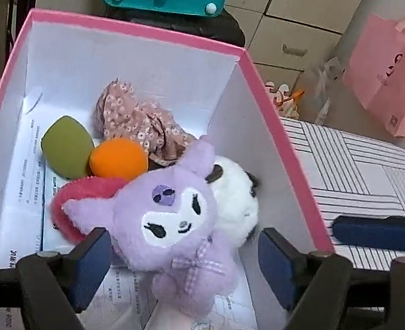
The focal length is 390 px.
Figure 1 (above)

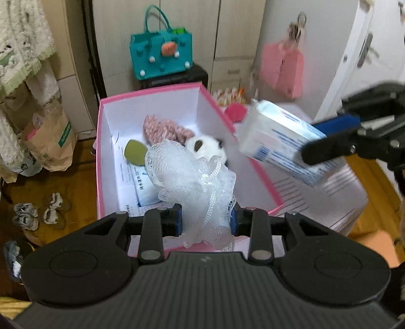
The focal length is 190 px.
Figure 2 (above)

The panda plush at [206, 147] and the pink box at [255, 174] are 9.1 centimeters apart.
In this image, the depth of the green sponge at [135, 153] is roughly 30.2 centimeters.
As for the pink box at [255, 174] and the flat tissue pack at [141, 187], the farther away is the flat tissue pack.
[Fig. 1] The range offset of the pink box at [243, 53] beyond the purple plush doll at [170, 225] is 11.8 centimeters.
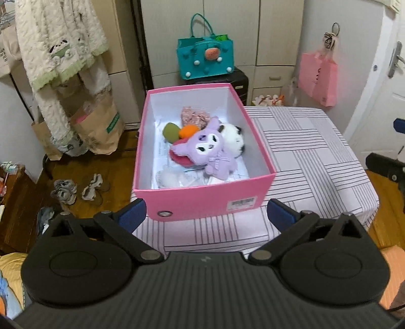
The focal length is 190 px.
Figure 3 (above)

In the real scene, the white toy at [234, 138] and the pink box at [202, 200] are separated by 15.2 centimeters, point to point.
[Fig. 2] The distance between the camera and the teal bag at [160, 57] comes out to 75.6 centimeters.
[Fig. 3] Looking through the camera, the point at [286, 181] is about 36.5 centimeters away.
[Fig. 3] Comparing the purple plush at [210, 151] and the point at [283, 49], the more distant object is the point at [283, 49].
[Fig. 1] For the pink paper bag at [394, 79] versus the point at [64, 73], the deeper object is the pink paper bag at [394, 79].
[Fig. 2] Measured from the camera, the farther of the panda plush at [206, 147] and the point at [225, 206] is the panda plush at [206, 147].
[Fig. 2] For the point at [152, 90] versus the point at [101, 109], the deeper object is the point at [152, 90].
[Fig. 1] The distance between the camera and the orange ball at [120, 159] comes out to 26.3 centimeters.
